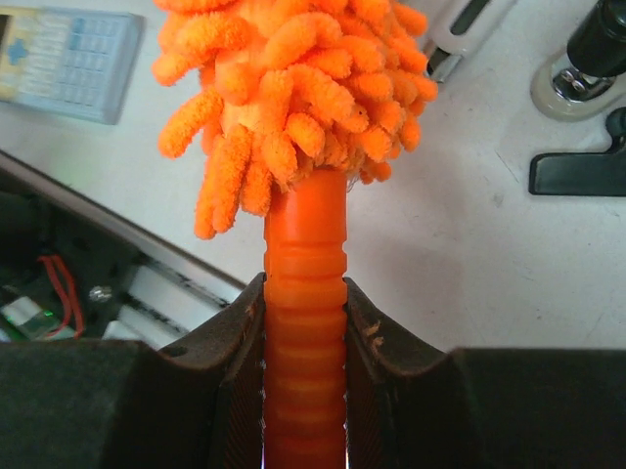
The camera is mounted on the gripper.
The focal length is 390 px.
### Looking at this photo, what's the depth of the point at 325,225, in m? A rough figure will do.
0.11

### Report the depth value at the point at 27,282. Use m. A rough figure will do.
0.28

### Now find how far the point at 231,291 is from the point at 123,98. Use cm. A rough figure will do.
17

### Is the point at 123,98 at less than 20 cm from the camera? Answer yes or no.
no

